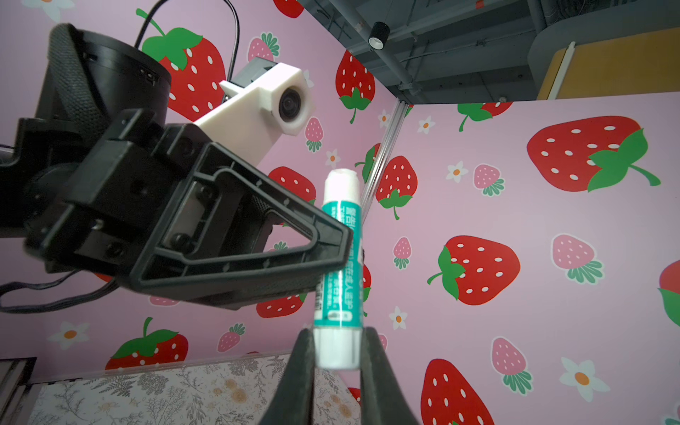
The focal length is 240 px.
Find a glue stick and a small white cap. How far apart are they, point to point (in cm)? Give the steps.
Glue stick: pixel (338, 309), depth ~ 8.6 cm
Small white cap: pixel (336, 341), depth ~ 8.3 cm
Difference across the image ~ 0.9 cm
Depth difference = 8.6 - 8.3 = 0.3 cm
Total distance = sqrt(difference across the image**2 + depth difference**2) = sqrt(0.9**2 + 0.3**2) = 0.9 cm
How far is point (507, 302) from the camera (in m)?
0.520
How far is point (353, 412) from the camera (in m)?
0.675
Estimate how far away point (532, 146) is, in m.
0.560
